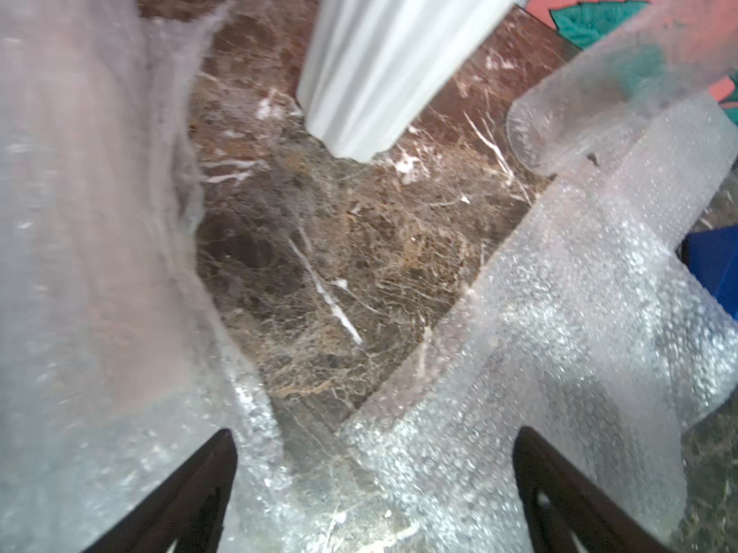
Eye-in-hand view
How big is the sideways gap from the hand to the tall white ribbed vase at <383, 71>, and which way?
=> 6 millimeters right
From where this photo was taken, how far away is the tall white ribbed vase at <383, 71>?
=> 159 millimeters
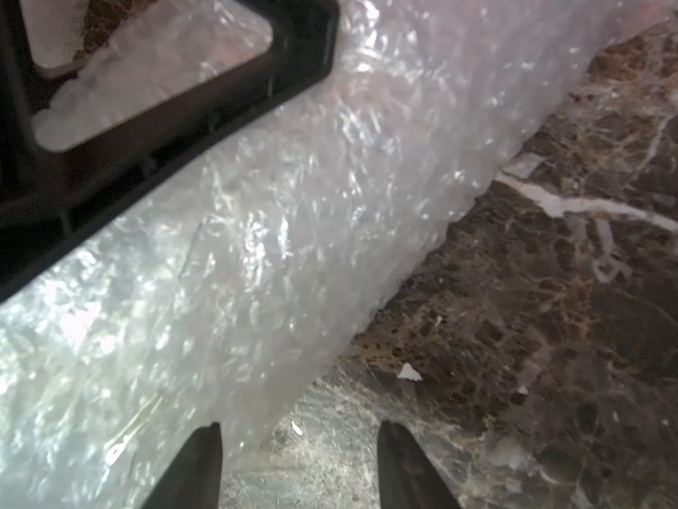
How big is the sideways gap from the hand to the wrap at <226, 264>, and which way?
=> 15 millimeters left
From where this photo was taken, how far away is the wrap at <226, 264>?
=> 81 millimeters
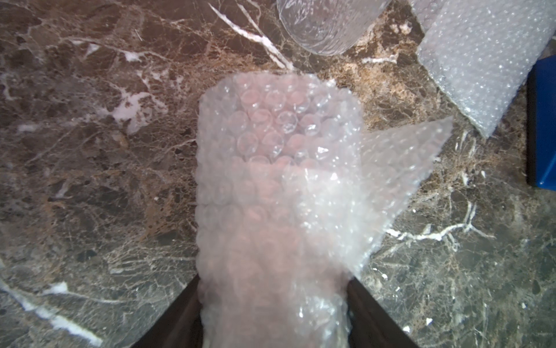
How big is the sideways gap from the hand to the flat bubble wrap sheet at <481, 60>, and which way?
=> 229 millimeters right
From where this photo was taken, how far away is the flat bubble wrap sheet at <481, 60>?
=> 213 millimeters
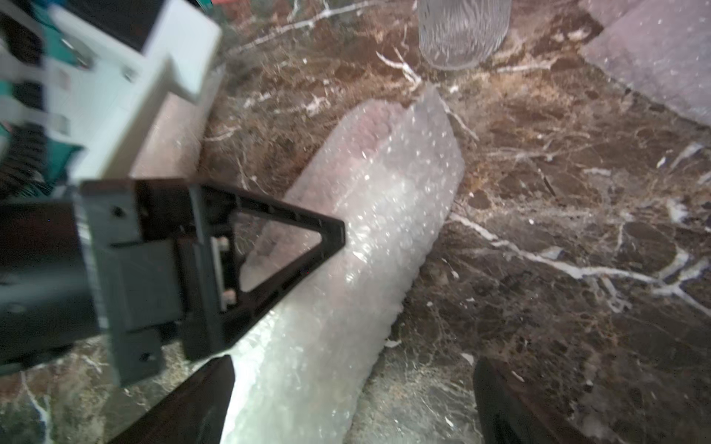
How big is the sideways gap from the hand to the roll at <346, 269>, and which way?
=> 4 millimeters left
From where this photo was taken, how far away is the roll at <346, 269>?
=> 138 millimeters
